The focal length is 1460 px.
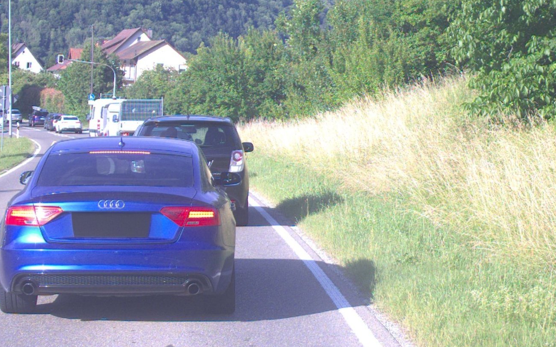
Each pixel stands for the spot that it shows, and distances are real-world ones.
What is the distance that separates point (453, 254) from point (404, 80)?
118ft

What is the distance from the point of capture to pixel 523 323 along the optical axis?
995cm

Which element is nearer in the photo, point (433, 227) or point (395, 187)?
point (433, 227)

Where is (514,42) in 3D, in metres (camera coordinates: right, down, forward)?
(4.75, -2.61, 29.15)

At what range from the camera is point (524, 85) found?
28.5 meters

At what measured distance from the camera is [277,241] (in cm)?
1849

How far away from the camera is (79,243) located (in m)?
10.4

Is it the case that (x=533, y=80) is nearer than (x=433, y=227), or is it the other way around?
(x=433, y=227)

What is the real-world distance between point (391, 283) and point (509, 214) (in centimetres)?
398

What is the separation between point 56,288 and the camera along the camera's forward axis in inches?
409

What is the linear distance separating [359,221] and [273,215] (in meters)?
4.26

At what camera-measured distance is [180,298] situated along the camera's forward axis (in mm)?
10607

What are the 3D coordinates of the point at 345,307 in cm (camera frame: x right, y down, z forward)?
(56, 110, 1207)

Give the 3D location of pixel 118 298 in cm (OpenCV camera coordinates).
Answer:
(-113, 88, 1035)

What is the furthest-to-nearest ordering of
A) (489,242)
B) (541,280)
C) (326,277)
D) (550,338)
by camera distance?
(489,242) > (326,277) > (541,280) > (550,338)

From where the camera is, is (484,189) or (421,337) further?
(484,189)

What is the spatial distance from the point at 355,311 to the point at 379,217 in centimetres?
853

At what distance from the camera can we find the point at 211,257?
34.2 feet

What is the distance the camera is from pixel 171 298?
34.2 ft

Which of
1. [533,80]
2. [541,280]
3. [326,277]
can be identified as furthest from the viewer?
[533,80]

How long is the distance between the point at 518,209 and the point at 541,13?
38.1ft

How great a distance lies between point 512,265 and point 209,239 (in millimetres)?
3839

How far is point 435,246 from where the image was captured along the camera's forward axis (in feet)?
50.3
